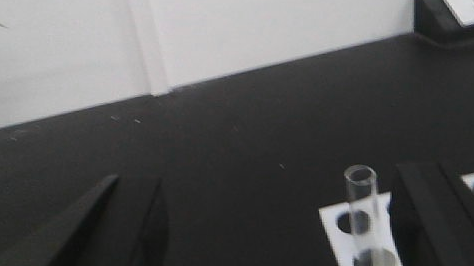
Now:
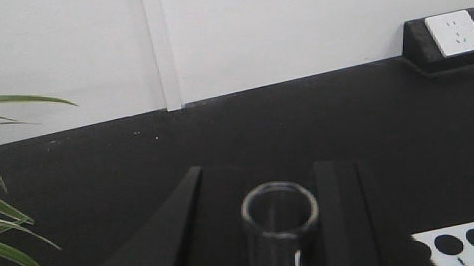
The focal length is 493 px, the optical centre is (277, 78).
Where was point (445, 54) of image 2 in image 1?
[462, 23]
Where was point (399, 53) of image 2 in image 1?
[410, 29]
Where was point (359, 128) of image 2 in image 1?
[369, 101]
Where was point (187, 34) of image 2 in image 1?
[171, 7]
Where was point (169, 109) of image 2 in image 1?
[154, 94]
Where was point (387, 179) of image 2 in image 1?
[404, 148]
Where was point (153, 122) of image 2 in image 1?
[135, 107]
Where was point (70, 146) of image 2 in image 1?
[39, 134]
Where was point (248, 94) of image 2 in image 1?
[242, 76]
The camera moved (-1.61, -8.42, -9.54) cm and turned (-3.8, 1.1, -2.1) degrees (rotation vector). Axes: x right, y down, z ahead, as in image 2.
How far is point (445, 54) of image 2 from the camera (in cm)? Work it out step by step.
Match in image 1: (462, 23)
Lens distortion: small
Without the rotation = (462, 23) rotated by (3.8, -1.1, 2.1) degrees = (455, -3)
Shift in y = -3 - 54 = -57 px
Pixels from centre = -3 - 78 = -81 px
Depth = (focal length * move down - pixels from centre * move ahead) / shift = (493 * (-8.42) - (-81) * (-9.54)) / (-57) = (-4151.06 - 772.74) / (-57) = -4923.8 / (-57) = 86.4 cm
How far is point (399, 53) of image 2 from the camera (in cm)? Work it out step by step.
Match in image 1: (410, 29)
Lens distortion: small
Without the rotation = (410, 29) rotated by (3.8, -1.1, 2.1) degrees = (403, 1)
Shift in y = 1 - 53 = -52 px
Pixels from centre = 1 - 78 = -77 px
Depth = (focal length * move down - pixels from centre * move ahead) / shift = (493 * (-8.42) - (-77) * (-9.54)) / (-52) = (-4151.06 - 734.58) / (-52) = -4885.64 / (-52) = 94.0 cm
